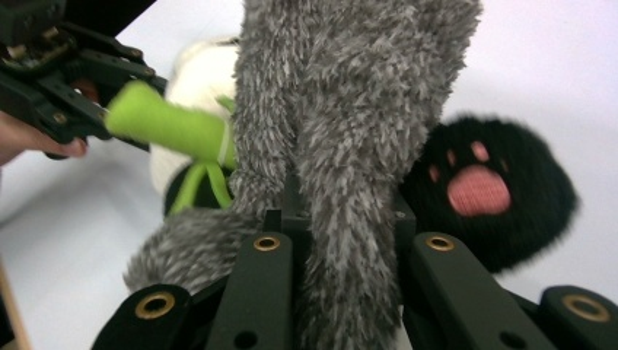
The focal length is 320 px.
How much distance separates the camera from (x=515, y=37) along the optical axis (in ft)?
0.794

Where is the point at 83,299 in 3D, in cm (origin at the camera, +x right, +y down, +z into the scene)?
(-18.3, 10.2, 25.6)

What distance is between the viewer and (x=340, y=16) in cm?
8.3

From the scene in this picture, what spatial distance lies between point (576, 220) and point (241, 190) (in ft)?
0.601

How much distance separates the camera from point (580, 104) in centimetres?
20.2

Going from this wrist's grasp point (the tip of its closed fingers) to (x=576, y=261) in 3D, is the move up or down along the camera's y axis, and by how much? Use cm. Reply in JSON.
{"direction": "down", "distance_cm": 3.9}

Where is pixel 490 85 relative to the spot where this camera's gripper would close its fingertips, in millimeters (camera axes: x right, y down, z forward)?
(124, -72, 117)

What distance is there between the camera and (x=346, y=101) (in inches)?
3.14

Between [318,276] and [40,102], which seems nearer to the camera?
[318,276]

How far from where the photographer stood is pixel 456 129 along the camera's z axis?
115mm

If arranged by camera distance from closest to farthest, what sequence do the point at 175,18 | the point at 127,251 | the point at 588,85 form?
the point at 588,85, the point at 127,251, the point at 175,18

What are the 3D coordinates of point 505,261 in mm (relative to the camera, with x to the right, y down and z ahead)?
(64, 29, 103)

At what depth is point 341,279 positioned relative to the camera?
72 mm

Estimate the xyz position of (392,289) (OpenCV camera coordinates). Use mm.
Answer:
(20, 27, 73)

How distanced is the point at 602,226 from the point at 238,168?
19.2 centimetres

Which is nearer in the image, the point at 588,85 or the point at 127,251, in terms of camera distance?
the point at 588,85

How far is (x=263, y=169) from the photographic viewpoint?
101 millimetres

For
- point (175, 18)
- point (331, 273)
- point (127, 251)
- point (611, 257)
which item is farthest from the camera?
point (175, 18)

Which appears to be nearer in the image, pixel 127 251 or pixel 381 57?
pixel 381 57

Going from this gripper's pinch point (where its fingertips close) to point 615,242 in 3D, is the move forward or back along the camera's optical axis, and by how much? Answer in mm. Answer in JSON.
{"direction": "forward", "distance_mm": 51}

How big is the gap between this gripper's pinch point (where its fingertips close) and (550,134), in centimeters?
17.2

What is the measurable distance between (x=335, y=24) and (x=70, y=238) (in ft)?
1.071

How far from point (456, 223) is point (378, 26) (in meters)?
0.067

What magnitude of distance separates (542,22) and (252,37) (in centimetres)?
25.6

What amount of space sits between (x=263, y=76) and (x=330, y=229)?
0.164 ft

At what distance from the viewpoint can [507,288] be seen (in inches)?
6.64

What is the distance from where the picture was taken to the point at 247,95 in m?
0.098
